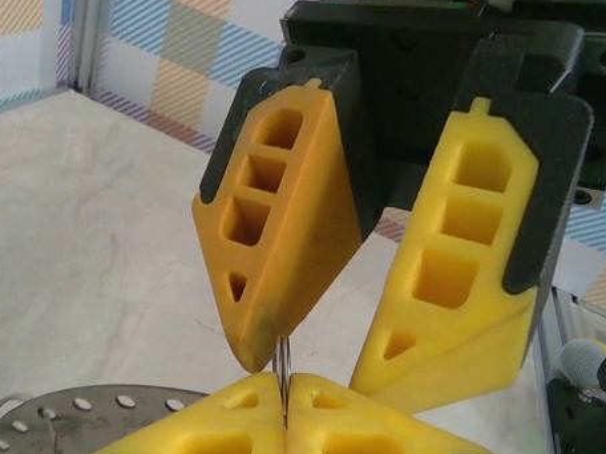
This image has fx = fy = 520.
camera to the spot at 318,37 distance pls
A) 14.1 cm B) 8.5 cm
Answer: A
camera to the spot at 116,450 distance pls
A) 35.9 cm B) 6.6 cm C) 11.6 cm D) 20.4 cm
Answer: B
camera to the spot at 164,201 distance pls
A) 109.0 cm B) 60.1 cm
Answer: B
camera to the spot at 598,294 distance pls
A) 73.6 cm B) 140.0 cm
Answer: A
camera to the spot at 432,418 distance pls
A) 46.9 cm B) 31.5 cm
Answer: A
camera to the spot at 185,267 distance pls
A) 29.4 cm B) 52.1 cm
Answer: B
